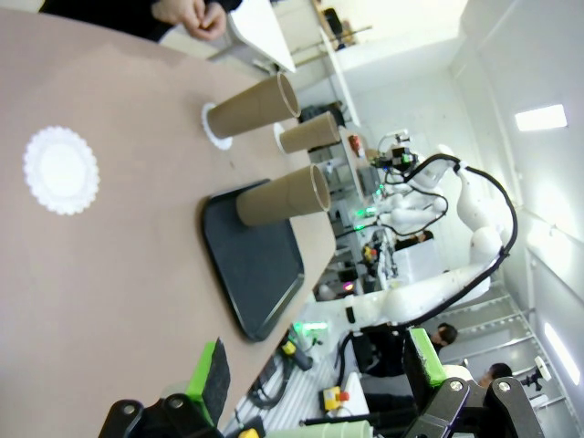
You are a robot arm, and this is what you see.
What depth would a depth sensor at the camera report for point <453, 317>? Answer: 4.28 metres.
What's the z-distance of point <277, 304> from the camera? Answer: 0.67 metres.
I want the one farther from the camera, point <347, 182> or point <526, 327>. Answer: Point <526, 327>.
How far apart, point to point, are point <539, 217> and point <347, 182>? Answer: 2.35 metres.
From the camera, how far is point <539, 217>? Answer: 3.07 metres.
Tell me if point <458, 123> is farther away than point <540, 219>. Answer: Yes.
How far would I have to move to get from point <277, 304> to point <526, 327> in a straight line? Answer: 4.41 metres.
